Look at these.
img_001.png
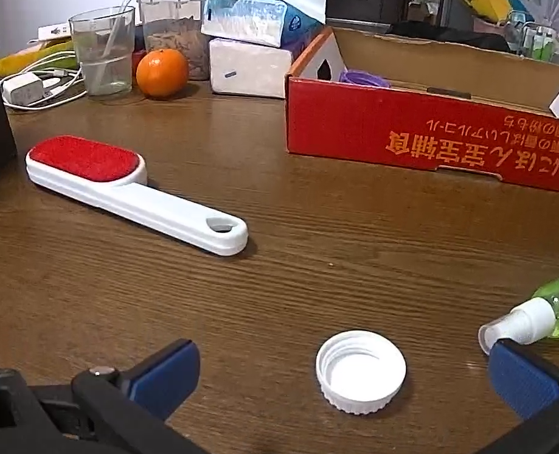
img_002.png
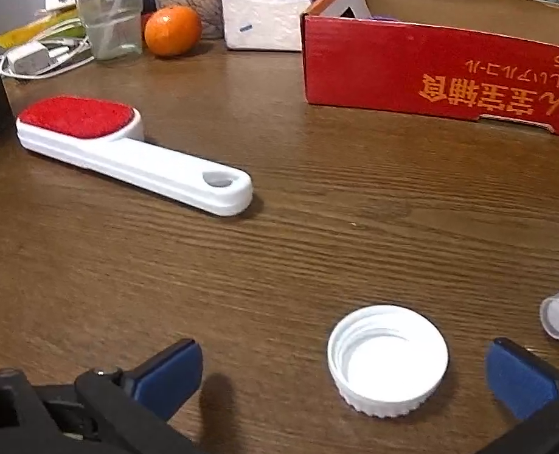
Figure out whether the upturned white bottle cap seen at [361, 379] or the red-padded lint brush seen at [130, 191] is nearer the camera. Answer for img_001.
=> the upturned white bottle cap
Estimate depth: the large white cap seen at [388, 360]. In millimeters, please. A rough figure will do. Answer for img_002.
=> approx. 151 mm
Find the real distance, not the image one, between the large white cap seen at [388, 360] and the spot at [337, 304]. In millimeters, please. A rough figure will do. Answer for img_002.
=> approx. 45 mm
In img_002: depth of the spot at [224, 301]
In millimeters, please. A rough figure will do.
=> approx. 199 mm
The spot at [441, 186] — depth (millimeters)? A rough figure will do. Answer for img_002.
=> approx. 254 mm
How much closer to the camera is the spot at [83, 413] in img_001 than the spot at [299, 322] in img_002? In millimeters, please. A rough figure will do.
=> 101 mm
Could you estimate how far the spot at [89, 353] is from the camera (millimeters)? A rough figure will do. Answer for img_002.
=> approx. 180 mm
